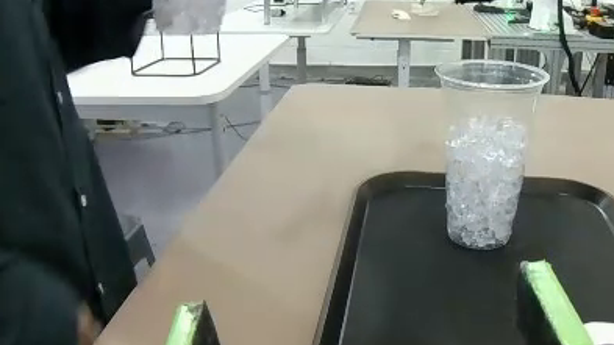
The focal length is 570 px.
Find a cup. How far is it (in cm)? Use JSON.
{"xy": [491, 96], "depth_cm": 40.8}
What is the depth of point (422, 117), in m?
0.783
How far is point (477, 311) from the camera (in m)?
0.385
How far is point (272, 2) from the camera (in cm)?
250.9
